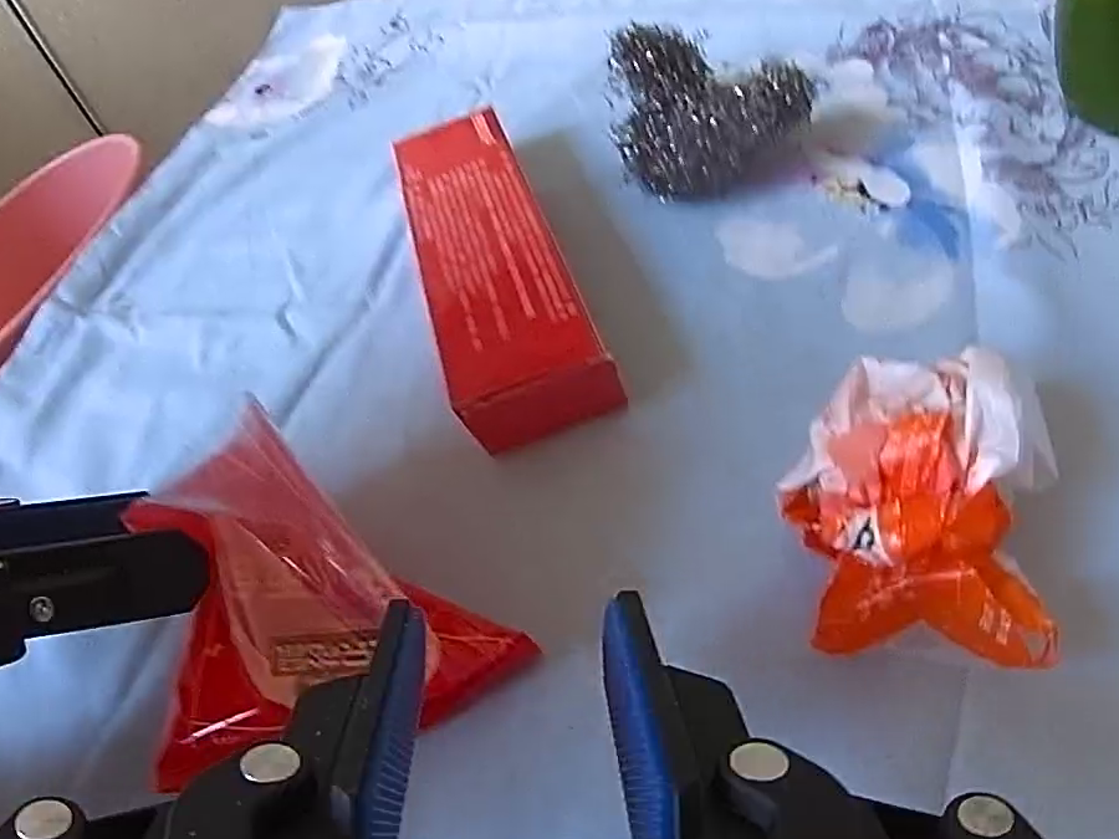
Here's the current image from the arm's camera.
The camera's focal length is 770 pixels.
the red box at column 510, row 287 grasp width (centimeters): 4.0
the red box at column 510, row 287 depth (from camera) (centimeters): 20.3
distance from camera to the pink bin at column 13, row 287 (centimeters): 47.0
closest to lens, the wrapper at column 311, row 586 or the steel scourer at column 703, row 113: wrapper
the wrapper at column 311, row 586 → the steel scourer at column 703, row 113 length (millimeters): 178
